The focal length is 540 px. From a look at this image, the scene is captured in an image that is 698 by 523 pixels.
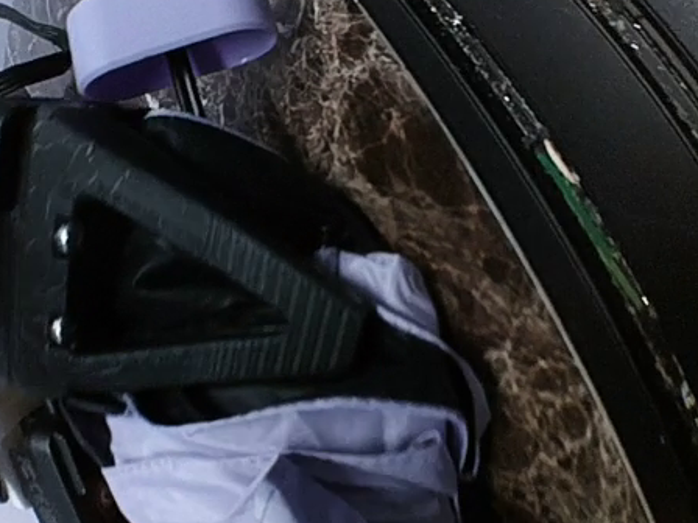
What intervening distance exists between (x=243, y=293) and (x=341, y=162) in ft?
0.153

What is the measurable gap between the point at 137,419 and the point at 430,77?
0.305ft

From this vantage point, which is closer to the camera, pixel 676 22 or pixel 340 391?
pixel 676 22

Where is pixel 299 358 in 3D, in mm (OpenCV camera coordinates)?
(-9, 18, 96)

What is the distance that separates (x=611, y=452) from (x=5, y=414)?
15.3 centimetres

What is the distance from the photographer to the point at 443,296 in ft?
0.377

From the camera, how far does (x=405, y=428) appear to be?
0.309 feet

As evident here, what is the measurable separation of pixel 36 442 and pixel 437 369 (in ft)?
0.367

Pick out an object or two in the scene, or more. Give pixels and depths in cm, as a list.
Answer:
- fabric [301,484]: 8.1 cm
- handle [169,21]: 11.0 cm

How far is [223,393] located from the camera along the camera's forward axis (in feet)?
0.329

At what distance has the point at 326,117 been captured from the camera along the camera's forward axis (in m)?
0.131

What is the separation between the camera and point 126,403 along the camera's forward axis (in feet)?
0.335

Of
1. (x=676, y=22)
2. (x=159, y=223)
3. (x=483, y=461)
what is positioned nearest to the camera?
(x=676, y=22)

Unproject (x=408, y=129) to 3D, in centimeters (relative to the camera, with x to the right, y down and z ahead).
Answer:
(1.3, -2.8, 11.3)

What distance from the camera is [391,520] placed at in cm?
8.9

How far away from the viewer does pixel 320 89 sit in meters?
0.131

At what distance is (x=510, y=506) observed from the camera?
0.359ft

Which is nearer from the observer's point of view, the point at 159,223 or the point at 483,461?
the point at 159,223
